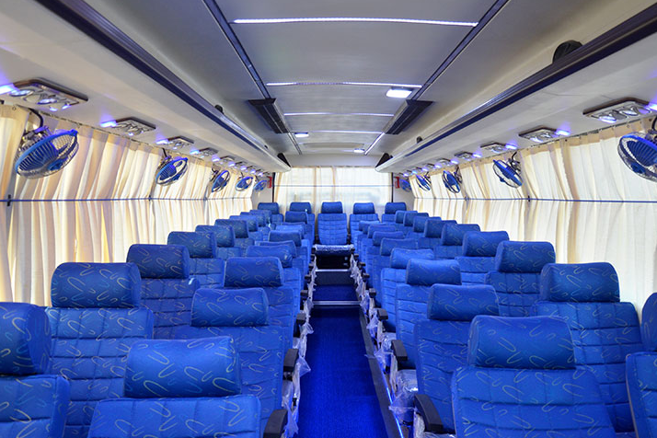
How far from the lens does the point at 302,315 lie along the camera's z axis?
460 centimetres

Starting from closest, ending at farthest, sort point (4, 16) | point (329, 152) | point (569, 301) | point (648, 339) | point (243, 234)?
point (4, 16) < point (648, 339) < point (569, 301) < point (243, 234) < point (329, 152)

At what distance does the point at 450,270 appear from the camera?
4093mm

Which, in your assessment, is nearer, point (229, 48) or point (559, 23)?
point (559, 23)

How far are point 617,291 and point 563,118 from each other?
1.57m

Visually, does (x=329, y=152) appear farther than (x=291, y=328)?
Yes

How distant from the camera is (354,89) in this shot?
5387 mm

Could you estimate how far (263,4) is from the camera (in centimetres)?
305

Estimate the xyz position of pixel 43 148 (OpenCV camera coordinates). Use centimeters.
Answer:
(-216, -54, 322)

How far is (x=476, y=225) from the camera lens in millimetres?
6955

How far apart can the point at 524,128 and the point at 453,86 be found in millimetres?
1160

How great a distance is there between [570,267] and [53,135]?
412cm

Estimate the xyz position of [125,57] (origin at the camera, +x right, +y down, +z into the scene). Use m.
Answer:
(-1.14, -0.91, 2.37)

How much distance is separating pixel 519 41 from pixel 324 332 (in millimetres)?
4939

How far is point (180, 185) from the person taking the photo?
798 centimetres

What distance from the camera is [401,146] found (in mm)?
10923

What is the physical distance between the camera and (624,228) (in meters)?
3.91

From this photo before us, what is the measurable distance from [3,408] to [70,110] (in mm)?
2474

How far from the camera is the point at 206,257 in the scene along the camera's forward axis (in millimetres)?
5227

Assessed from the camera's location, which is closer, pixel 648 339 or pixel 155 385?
pixel 155 385

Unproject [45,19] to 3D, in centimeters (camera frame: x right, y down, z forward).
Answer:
(-121, -85, 181)

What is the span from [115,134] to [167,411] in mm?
4017

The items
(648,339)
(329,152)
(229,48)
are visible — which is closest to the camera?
(648,339)
